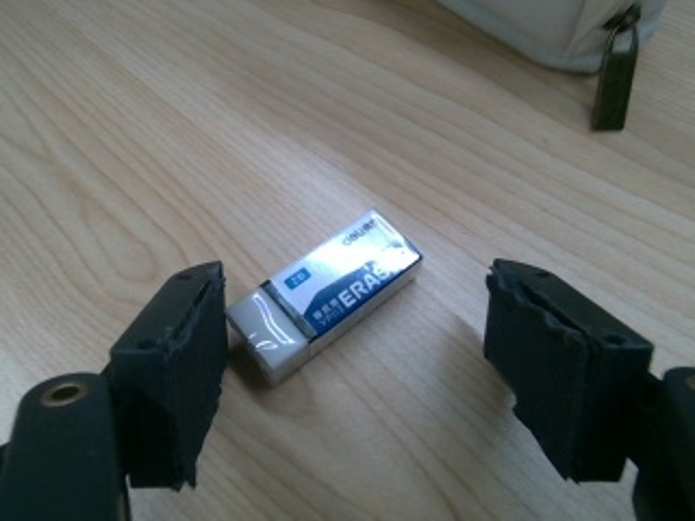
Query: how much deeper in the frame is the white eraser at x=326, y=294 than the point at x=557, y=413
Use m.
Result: 0.027 metres
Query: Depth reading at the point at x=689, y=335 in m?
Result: 0.115 metres
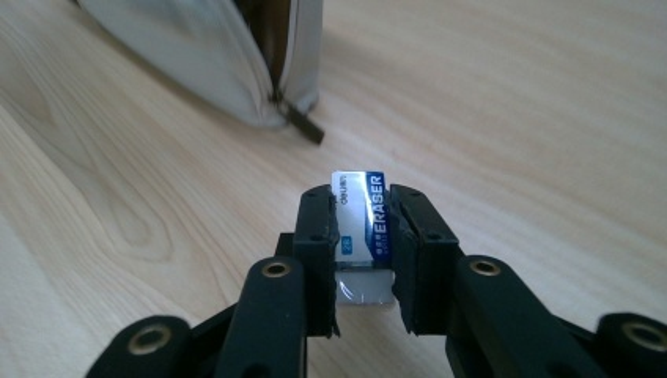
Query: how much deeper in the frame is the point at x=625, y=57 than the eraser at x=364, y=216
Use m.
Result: 0.111 metres
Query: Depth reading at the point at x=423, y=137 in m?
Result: 0.172 metres
